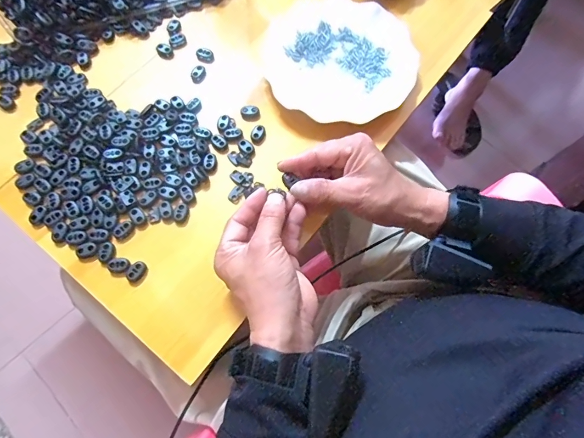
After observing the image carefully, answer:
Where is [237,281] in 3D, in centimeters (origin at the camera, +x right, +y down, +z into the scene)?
(-4.5, 5.2, 30.4)

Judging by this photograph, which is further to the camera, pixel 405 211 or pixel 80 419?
pixel 80 419

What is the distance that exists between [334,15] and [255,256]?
35.4cm

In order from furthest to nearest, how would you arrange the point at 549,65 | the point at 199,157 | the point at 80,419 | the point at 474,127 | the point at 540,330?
1. the point at 549,65
2. the point at 474,127
3. the point at 80,419
4. the point at 199,157
5. the point at 540,330

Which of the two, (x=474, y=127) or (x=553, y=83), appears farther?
(x=553, y=83)

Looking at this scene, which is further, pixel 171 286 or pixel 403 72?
pixel 403 72

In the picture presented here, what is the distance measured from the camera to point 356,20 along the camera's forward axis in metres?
0.472

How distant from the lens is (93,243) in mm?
375

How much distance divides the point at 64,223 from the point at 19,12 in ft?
0.866

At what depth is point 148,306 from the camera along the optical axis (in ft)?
1.181

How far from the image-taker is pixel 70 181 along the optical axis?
398 millimetres

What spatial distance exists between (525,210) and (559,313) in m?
0.096

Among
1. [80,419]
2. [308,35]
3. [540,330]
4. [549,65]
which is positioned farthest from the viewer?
[549,65]

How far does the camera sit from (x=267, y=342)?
27.9 cm

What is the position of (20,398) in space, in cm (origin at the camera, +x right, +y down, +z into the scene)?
(-57.2, 37.8, 77.0)

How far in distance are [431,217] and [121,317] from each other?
31.1 centimetres

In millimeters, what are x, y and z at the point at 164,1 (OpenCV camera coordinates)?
(-167, -283, 476)

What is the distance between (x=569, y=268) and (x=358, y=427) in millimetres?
236

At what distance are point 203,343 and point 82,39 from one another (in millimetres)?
401

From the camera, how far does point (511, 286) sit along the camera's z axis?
0.340m

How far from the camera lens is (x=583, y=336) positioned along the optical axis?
0.312m

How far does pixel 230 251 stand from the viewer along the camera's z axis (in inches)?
12.80

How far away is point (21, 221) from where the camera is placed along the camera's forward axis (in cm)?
38.4
